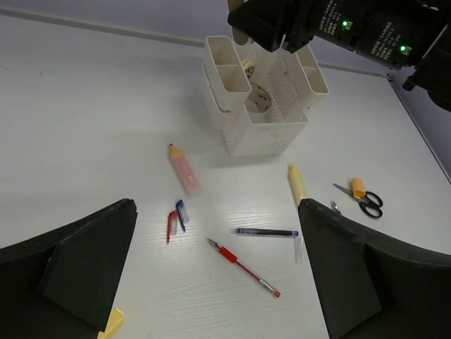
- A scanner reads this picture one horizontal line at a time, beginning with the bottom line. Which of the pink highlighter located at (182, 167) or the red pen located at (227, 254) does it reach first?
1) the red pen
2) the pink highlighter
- 1)
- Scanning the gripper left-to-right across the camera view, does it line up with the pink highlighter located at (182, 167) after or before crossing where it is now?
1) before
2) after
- 1)
